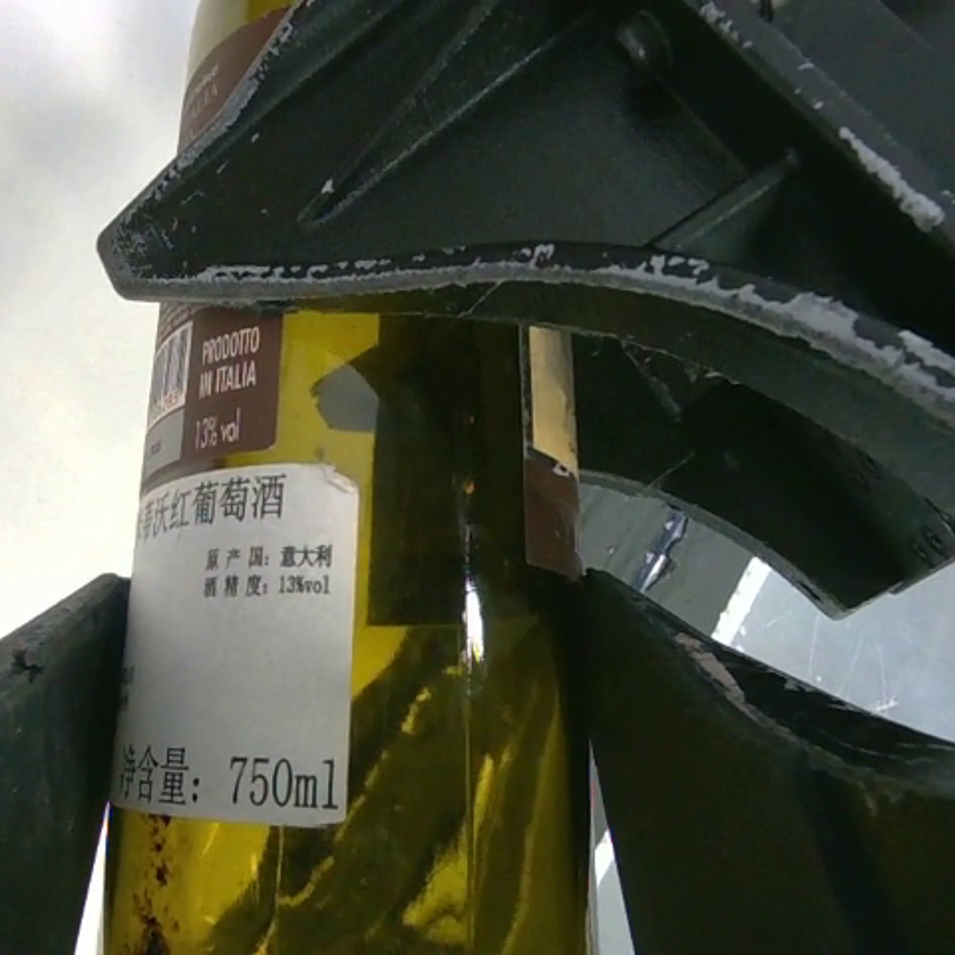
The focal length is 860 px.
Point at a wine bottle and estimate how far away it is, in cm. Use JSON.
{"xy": [349, 764], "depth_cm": 9.8}
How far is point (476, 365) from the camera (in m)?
0.115
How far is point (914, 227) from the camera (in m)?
0.077
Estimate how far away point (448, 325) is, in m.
0.115
